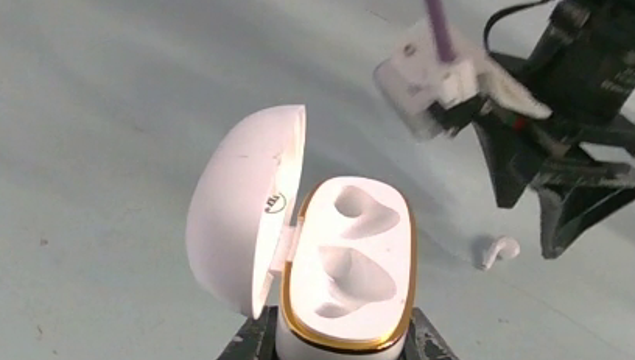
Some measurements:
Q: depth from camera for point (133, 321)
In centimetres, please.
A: 38.8cm
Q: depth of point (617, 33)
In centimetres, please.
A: 32.4cm
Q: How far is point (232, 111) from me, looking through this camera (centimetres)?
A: 49.8cm
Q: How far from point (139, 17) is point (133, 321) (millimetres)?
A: 255mm
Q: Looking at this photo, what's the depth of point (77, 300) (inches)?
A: 15.3in
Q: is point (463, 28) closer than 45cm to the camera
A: nope
